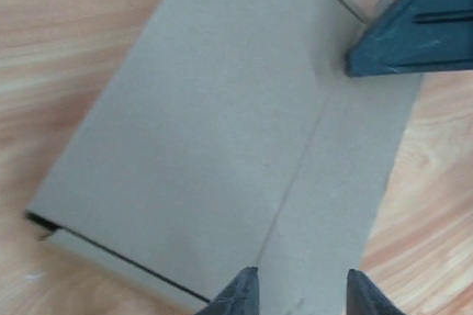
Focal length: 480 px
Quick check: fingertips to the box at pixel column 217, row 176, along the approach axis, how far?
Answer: 61 mm.
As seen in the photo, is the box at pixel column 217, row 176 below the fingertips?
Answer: No.
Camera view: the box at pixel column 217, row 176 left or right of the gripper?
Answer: Left.
